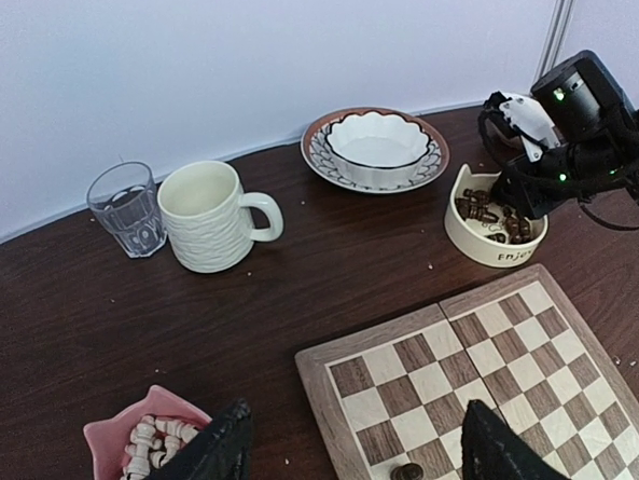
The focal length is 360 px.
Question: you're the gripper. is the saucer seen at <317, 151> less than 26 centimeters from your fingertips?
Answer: no

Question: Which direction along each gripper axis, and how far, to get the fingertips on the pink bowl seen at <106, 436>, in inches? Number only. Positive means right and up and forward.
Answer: [-7.9, -6.0, 2.4]

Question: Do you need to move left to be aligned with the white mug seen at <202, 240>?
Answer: yes

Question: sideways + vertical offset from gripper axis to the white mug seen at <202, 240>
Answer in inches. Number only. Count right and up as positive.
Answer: [-6.1, -2.4]

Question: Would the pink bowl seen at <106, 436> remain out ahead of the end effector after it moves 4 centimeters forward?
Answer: yes

